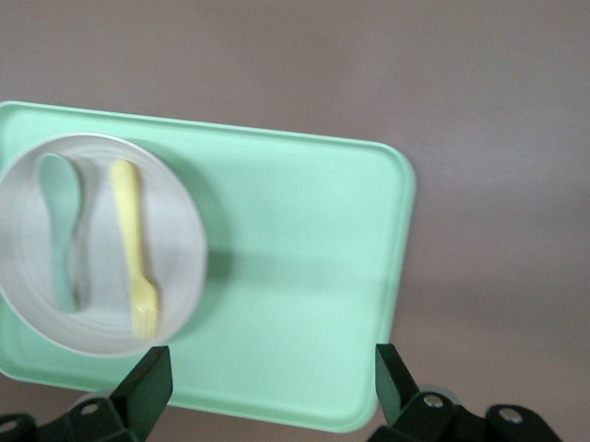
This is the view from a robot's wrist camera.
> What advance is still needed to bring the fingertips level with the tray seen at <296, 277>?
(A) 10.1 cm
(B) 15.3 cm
B
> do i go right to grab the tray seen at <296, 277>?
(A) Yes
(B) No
A
